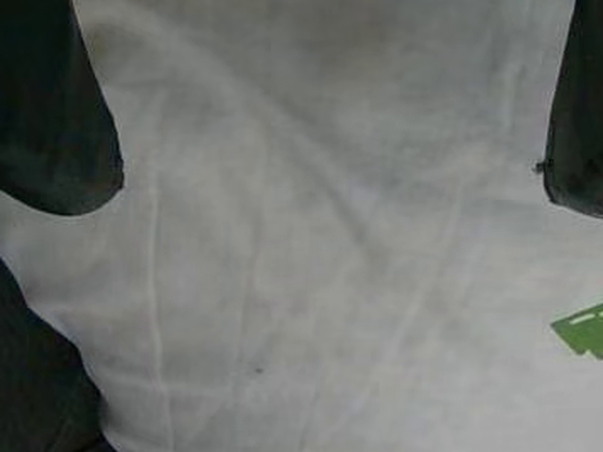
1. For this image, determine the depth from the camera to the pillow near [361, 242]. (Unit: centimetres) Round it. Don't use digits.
twenty-two centimetres
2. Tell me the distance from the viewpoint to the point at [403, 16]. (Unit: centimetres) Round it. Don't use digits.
twenty-one centimetres
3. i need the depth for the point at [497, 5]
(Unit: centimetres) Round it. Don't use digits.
twenty-one centimetres
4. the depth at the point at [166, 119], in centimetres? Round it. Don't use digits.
twenty-two centimetres
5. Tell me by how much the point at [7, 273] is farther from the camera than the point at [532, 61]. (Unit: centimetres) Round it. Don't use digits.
sixteen centimetres
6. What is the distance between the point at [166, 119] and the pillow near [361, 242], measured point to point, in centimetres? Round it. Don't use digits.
seven centimetres
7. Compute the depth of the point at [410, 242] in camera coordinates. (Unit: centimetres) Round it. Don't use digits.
twenty-two centimetres
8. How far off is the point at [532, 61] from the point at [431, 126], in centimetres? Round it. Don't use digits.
four centimetres
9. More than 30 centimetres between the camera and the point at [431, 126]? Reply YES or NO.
NO
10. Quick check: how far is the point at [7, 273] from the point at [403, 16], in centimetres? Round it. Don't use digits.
twenty-five centimetres
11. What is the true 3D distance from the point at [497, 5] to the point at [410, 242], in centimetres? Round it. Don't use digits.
eight centimetres
